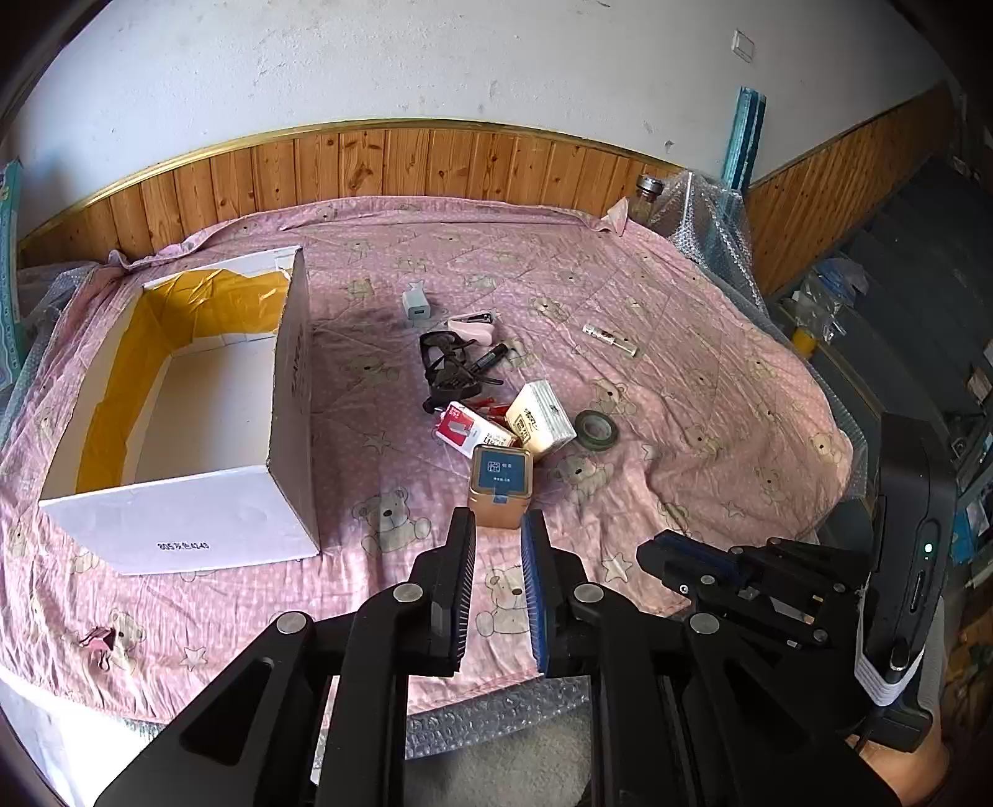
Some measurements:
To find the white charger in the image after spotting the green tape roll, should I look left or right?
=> left
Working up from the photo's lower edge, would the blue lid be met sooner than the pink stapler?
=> yes
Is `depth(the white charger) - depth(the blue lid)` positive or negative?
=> positive
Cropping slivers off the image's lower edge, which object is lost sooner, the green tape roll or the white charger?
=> the green tape roll
